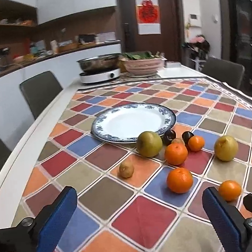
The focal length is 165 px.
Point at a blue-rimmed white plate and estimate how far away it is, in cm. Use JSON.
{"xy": [99, 126], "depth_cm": 41.6}
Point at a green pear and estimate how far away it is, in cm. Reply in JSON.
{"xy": [149, 143], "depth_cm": 29.2}
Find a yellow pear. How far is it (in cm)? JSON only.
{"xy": [226, 147], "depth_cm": 26.3}
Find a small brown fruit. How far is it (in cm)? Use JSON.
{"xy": [126, 169], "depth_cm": 26.7}
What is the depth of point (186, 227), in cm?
19.2
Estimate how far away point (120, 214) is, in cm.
21.8
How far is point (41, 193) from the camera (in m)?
0.253
